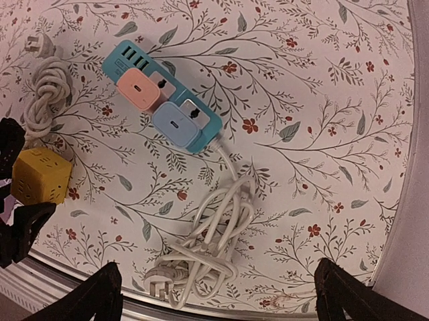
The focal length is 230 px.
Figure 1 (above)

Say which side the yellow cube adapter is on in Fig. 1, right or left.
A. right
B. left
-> B
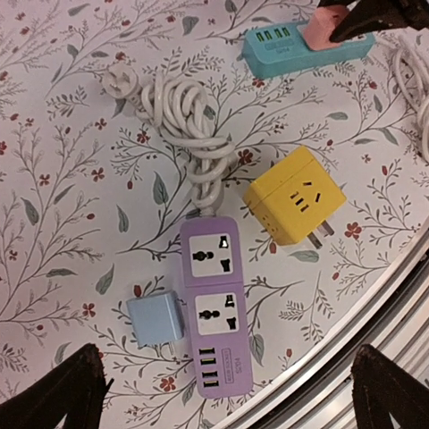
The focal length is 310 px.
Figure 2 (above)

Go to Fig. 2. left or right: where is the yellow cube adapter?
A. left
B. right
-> B
